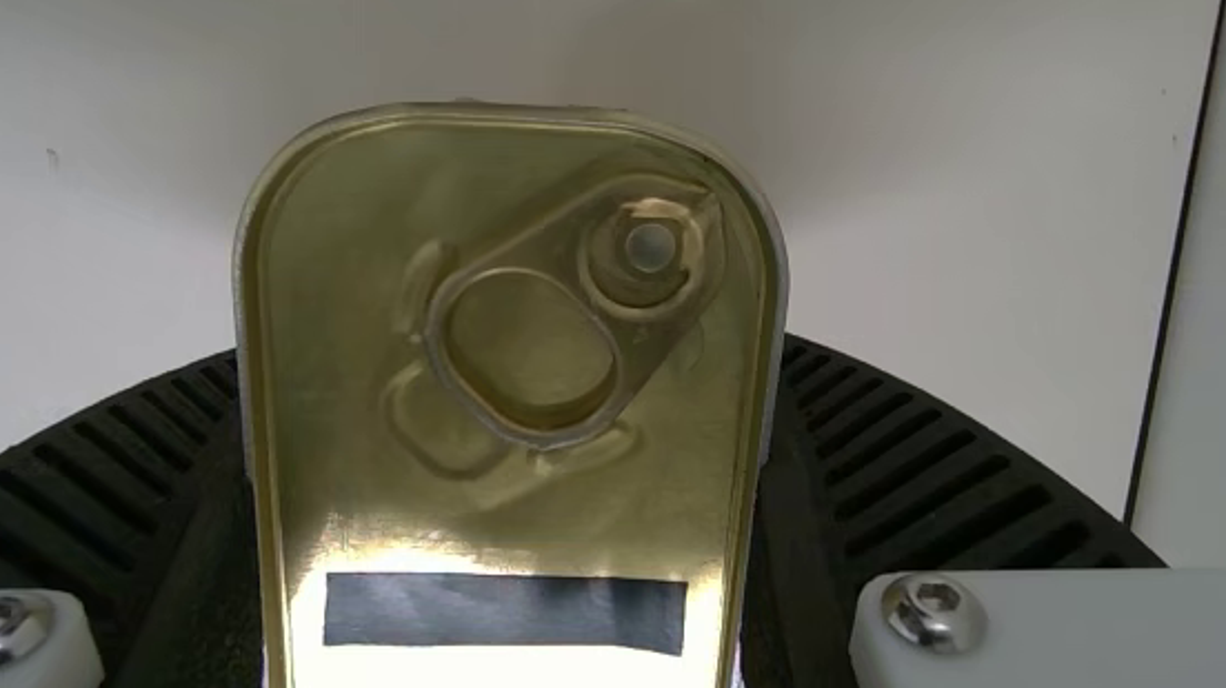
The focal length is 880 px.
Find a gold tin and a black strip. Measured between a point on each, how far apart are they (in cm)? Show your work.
Gold tin: pixel (514, 309), depth ≈ 8.7 cm
Black strip: pixel (374, 609), depth ≈ 9.2 cm
Gap in the image plane ≈ 3.5 cm
Depth gap = 9.2 − 8.7 = 0.5 cm
Distance = √(gap in the image plane² + depth gap²) = √(3.5² + 0.5²) = 3.5 cm
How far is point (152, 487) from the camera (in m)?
0.088
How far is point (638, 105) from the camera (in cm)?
16.3
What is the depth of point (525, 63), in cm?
16.1
